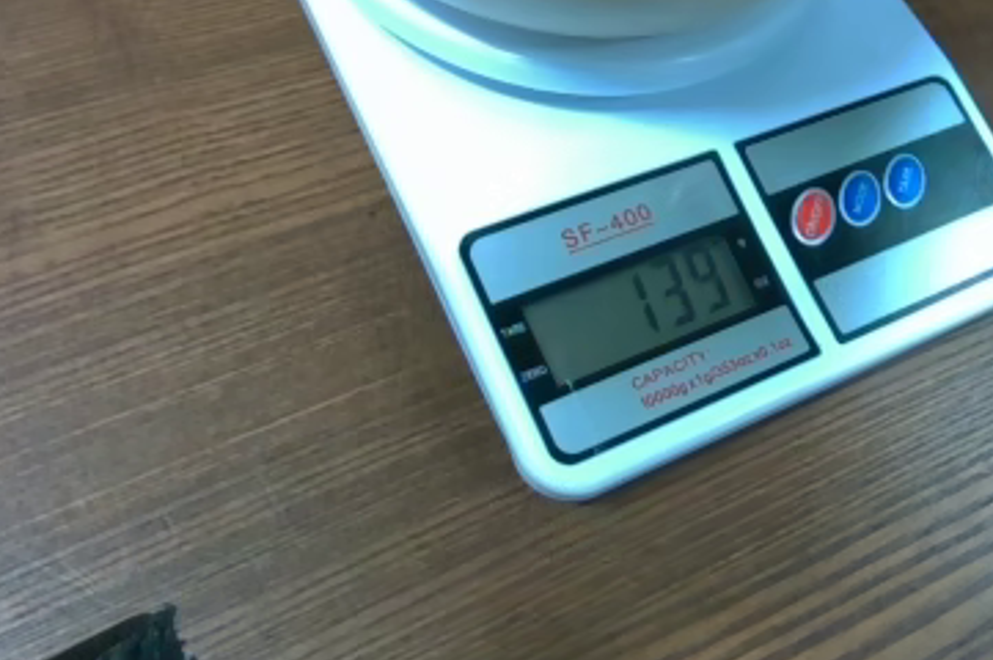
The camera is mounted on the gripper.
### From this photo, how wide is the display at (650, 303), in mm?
Looks like 19 millimetres.

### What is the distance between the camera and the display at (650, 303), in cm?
Depth: 20.0 centimetres.

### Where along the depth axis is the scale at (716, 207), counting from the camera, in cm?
It's roughly 21.1 centimetres from the lens.

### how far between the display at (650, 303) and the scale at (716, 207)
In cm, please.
About 3.0 centimetres, straight-line.

